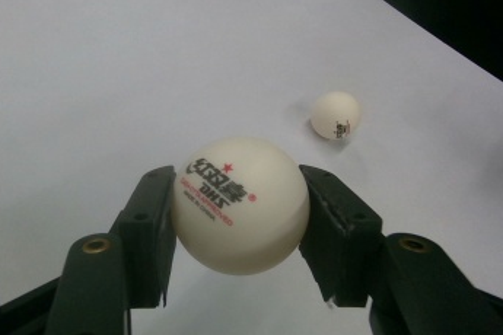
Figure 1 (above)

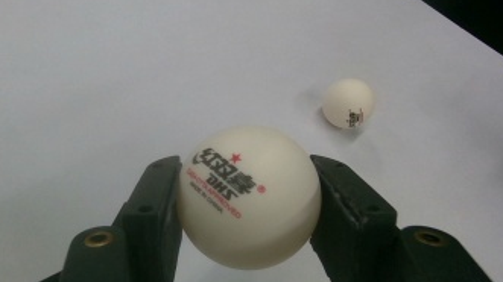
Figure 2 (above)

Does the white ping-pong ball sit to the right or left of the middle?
right
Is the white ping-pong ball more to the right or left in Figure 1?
right
